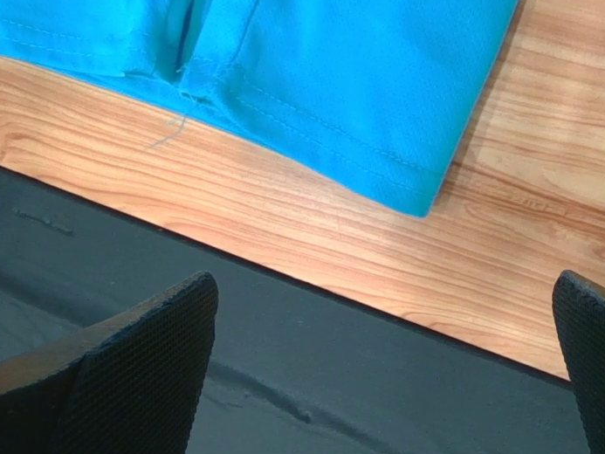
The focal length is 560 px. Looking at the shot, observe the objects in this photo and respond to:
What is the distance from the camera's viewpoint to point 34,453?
0.082 metres

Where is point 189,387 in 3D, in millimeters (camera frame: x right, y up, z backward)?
(-25, -37, -136)

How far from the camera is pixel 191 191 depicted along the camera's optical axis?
0.260 meters

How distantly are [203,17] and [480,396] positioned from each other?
7.36 inches

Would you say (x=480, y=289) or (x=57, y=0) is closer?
(x=480, y=289)

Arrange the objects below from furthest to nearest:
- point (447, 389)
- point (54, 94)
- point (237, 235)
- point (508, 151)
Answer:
point (54, 94), point (237, 235), point (447, 389), point (508, 151)

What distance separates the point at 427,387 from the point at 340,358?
39mm

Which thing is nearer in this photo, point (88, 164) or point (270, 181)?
point (270, 181)

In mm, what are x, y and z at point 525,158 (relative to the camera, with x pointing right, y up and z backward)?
(82, 25, -196)

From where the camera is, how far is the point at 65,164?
28.6cm

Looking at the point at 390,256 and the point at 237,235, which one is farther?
the point at 237,235

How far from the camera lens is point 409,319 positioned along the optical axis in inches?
9.03

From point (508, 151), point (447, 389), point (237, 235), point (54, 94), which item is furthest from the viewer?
point (54, 94)

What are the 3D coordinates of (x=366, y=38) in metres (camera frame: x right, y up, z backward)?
(0.024, 0.071, -0.209)

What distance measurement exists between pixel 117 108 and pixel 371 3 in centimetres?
12.6

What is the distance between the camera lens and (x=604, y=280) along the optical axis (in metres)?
0.193

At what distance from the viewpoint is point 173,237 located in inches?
10.60

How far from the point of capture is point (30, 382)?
0.086 m

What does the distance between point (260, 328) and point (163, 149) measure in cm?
9.0

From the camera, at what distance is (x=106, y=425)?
100 mm

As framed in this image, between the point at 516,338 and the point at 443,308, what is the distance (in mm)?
31

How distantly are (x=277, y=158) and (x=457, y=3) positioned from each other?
9.4 cm

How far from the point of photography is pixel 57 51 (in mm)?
259
